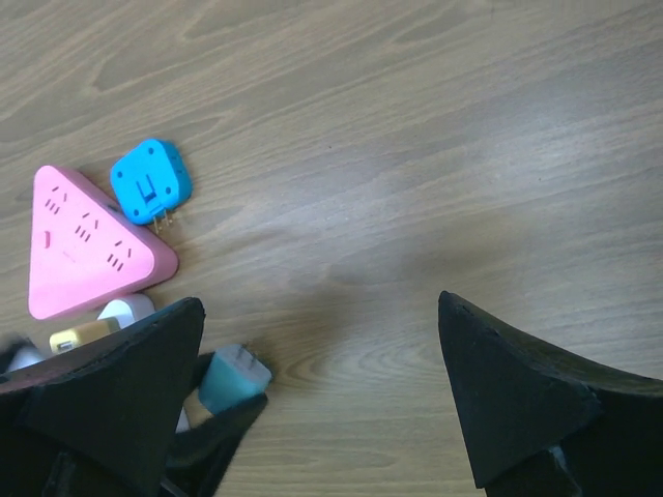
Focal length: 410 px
So which is further, the spot at pixel (506, 239) or the spot at pixel (247, 153)?
Options: the spot at pixel (247, 153) | the spot at pixel (506, 239)
Answer: the spot at pixel (247, 153)
Work out how far the spot at pixel (1, 271) is from the camera's viewpoint.
Options: 0.869 metres | 0.438 metres
Answer: 0.438 metres
Depth to the spot at pixel (75, 205), please.
Options: 0.343 metres | 0.610 metres | 0.193 metres | 1.086 metres
Answer: 0.343 metres
camera to the spot at pixel (317, 258) distance pls
Options: 2.011 metres | 0.571 metres | 1.072 metres | 0.304 metres
Answer: 0.304 metres
